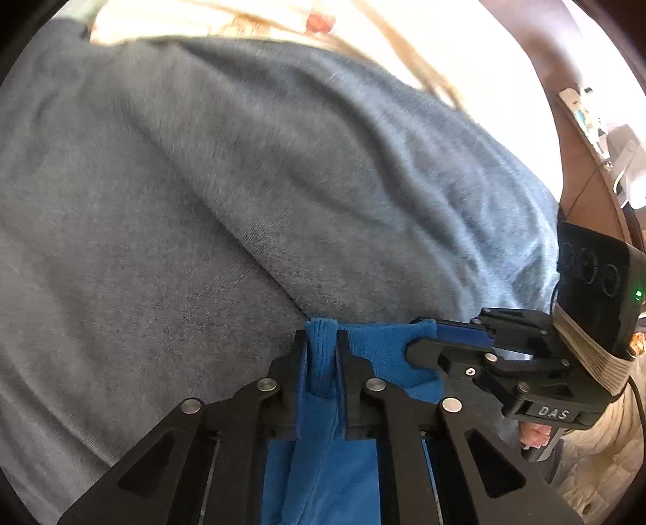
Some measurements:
Q1. What's the z-distance of point (294, 358) from the camera, in m? Answer in a sentence.
A1. Relative to the camera, point (294, 358) sits at a depth of 0.093 m.

Q2. How far is point (240, 352) located from point (294, 358), in m? Tell me briefly.
A2. Straight-line distance, point (240, 352) to point (294, 358): 0.026 m.

Q3. Point (144, 206) or point (424, 435): which one is farther away from the camera? Answer in a sentence.
A3. Measured from the camera, the farther of point (144, 206) and point (424, 435) is point (144, 206).

Q4. Find the depth of point (175, 375). I need it in m. Answer in a sentence.
A4. Point (175, 375) has a depth from the camera of 0.085 m.

Q5. Give the depth of point (240, 352) relative to the camera. I need it in m. Answer in a sentence.
A5. The range from the camera to point (240, 352) is 0.100 m.

Q6. How far does the camera sit from point (363, 137), in m? Answer in a sentence.
A6. From the lens, point (363, 137) is about 0.133 m away.

Q7. Point (400, 341) is how far from the camera, in m? Answer in a sentence.
A7. Point (400, 341) has a depth from the camera of 0.129 m.

